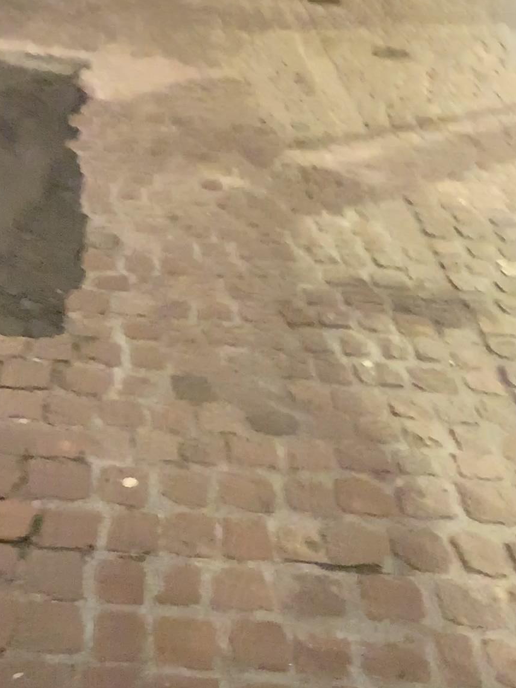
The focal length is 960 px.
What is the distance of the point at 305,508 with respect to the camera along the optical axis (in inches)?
70.4

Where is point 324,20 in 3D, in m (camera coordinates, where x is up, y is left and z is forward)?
(1.60, -0.33, 4.70)

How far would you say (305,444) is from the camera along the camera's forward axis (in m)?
1.93

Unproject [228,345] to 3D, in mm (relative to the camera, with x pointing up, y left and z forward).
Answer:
(-3, 66, 2190)

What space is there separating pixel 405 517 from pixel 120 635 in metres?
0.60

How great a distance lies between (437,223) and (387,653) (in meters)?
1.63

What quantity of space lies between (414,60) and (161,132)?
1618mm

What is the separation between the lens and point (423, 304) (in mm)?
2486

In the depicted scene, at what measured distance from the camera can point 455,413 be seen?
2.11 metres

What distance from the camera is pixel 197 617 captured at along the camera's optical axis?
1.54 meters

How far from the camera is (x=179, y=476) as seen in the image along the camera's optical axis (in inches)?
70.7

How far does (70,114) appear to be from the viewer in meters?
3.21

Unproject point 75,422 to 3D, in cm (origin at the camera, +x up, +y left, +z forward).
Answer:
(-15, 36, 188)

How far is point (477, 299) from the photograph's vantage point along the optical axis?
8.35ft

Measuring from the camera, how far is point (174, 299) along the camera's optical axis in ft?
7.61
